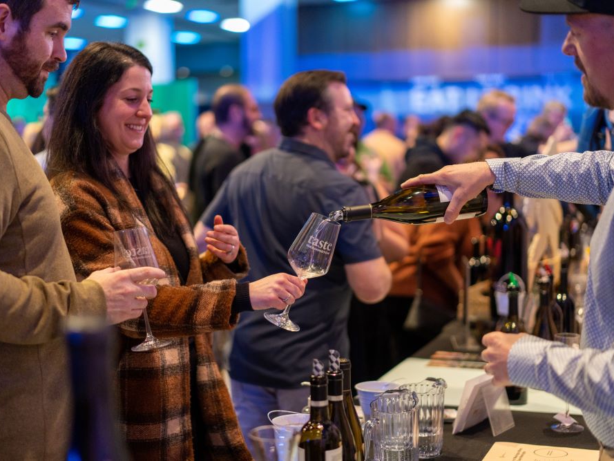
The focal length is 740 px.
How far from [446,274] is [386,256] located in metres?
0.47

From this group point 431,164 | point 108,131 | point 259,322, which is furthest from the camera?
point 431,164

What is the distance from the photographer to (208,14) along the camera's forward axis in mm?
14376

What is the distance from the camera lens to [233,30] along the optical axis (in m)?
16.6

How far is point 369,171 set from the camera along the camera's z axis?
657 centimetres

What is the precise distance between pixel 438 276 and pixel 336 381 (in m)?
2.83

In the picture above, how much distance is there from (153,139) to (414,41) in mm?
11170

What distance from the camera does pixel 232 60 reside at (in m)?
18.5

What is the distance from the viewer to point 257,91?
11816 mm

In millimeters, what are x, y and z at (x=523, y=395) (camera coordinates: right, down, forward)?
(631, 481, 2179)

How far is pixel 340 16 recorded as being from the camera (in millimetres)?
13043

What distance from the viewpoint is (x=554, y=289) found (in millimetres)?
2585

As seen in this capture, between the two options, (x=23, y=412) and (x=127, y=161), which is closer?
(x=23, y=412)

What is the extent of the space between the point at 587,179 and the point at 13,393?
4.06 feet

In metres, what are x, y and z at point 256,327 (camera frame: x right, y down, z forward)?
(-0.19, 0.36, 2.77)

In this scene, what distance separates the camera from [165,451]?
5.96 ft

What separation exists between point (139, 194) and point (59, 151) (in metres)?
0.27

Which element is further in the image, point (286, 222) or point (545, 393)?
point (286, 222)

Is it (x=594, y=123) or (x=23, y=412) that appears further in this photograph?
(x=594, y=123)

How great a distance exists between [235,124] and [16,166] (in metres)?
4.74

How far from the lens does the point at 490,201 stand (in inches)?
146

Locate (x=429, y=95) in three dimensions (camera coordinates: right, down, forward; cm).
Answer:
(210, -230, 1276)

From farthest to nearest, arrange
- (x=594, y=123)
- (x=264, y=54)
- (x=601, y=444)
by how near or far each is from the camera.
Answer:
(x=264, y=54) → (x=594, y=123) → (x=601, y=444)
